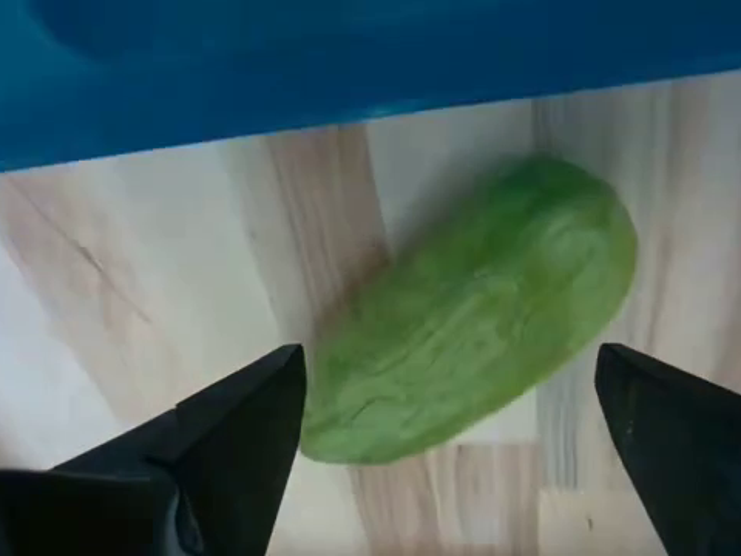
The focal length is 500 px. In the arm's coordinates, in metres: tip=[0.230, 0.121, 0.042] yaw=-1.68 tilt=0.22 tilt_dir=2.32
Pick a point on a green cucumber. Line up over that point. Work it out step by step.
Green cucumber: at (470, 331)
Where the gripper would land: (453, 340)
Error right in the image ≈ 0.004 m
Error up in the image ≈ 0.003 m
Image right, in the arm's axes = (cos(yaw), sin(yaw)) = (cos(-1.68), sin(-1.68)) = (-0.109, -0.994)
Image up, in the arm's axes = (-sin(yaw), cos(yaw)) = (0.994, -0.109)
Move = error right × image right + error up × image up = 0.004 × (-0.109, -0.994) + 0.003 × (0.994, -0.109) = (0.003, -0.004) m
Goal = tip + move = (0.230, 0.121) + (0.003, -0.004) = (0.233, 0.117) m
Distance to move = √(0.003² + (-0.004)²) = 0.005 m
Lined up to begin with (within 0.02 m)? 0.005 < 0.02, so yes
